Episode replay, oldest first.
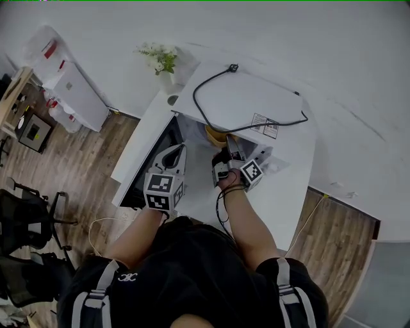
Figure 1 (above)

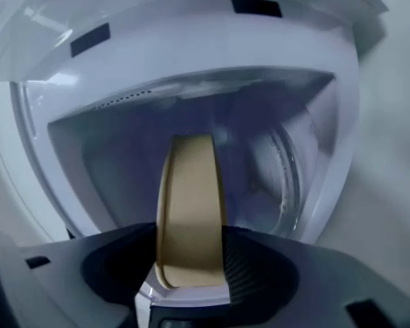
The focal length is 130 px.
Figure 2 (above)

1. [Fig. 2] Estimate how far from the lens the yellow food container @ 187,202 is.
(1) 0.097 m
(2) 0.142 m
1
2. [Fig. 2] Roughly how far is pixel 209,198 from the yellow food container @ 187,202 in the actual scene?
0.017 m.
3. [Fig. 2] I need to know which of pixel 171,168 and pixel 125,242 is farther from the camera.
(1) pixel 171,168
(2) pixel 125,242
1
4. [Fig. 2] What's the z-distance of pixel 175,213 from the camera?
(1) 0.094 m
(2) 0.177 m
1
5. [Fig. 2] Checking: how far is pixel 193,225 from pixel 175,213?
0.016 m.
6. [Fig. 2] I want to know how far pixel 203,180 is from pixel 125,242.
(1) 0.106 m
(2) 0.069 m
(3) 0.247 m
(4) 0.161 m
2
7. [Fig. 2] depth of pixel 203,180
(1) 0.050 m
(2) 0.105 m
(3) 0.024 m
2
